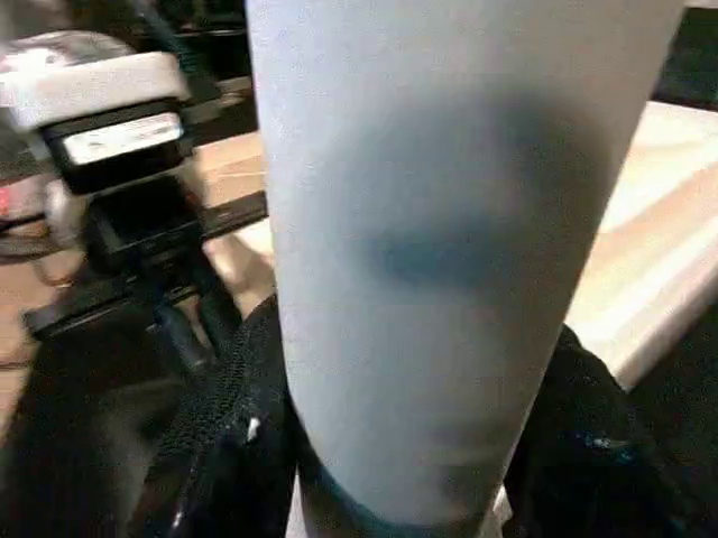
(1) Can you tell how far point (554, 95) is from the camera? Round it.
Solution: approximately 0.04 meters
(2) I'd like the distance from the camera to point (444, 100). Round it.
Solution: approximately 0.04 meters
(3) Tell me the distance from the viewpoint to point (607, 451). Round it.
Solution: approximately 0.06 meters
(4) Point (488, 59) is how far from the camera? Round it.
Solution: approximately 0.04 meters
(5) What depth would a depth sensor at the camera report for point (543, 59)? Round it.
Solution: approximately 0.04 meters
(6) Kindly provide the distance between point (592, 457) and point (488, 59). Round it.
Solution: approximately 0.05 meters
